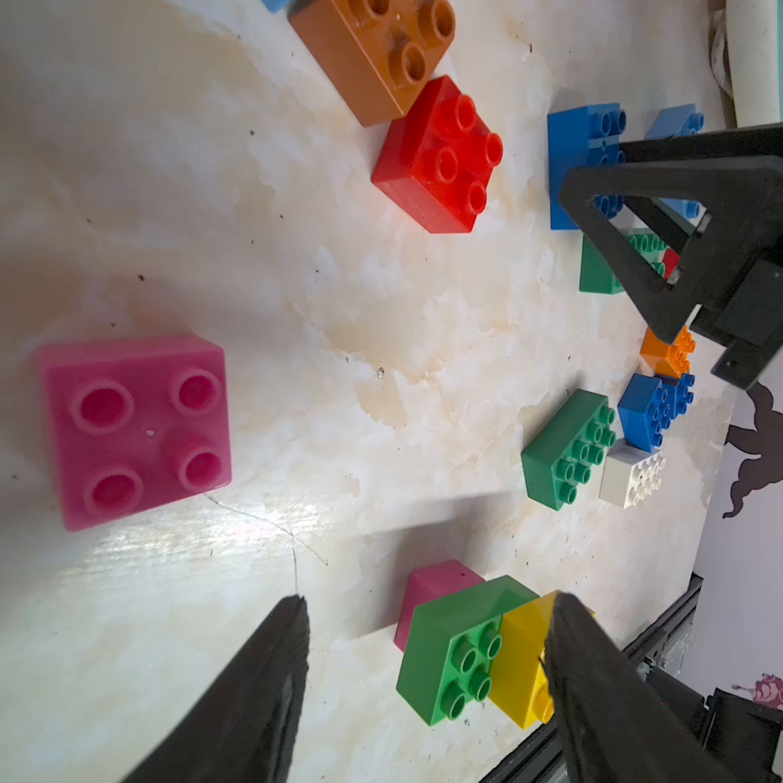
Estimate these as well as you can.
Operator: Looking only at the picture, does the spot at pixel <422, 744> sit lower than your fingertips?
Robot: Yes.
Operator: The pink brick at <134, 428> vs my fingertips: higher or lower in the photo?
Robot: The pink brick at <134, 428> is higher in the photo.
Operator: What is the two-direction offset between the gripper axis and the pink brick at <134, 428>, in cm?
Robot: You'd move 5.6 centimetres left and 4.1 centimetres up.
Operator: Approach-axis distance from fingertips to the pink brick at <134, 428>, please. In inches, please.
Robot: 0.4 inches.
